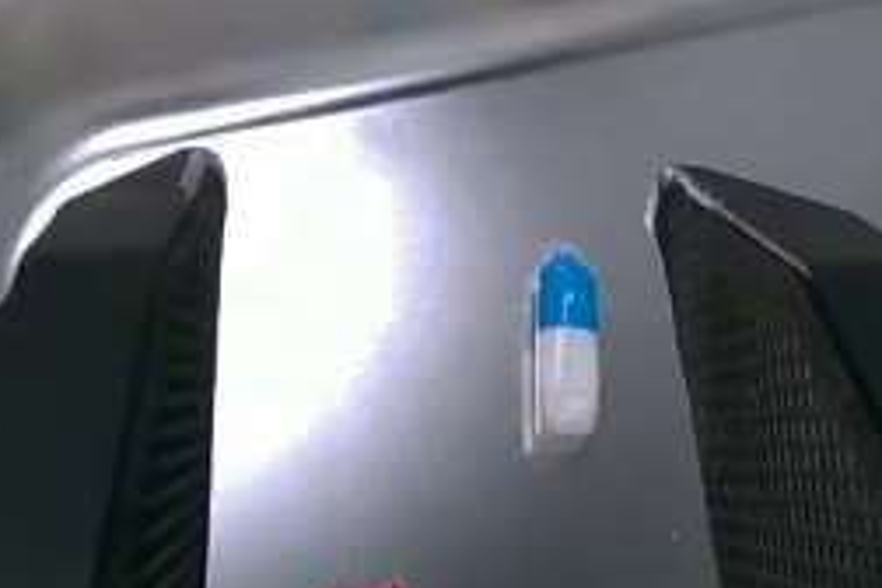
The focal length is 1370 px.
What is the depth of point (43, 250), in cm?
8.2
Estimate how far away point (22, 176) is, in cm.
17.9
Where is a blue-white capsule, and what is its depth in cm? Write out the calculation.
Position in the image: (565, 299)
Endpoints: (561, 250), (561, 449)
Apparent span = 449 - 250 = 199 px
Real span ≈ 2.5 cm
Depth = focal length * real span / apparent span = 1370 * 2.5 / 199 = 17.2 cm
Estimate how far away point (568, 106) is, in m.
0.191
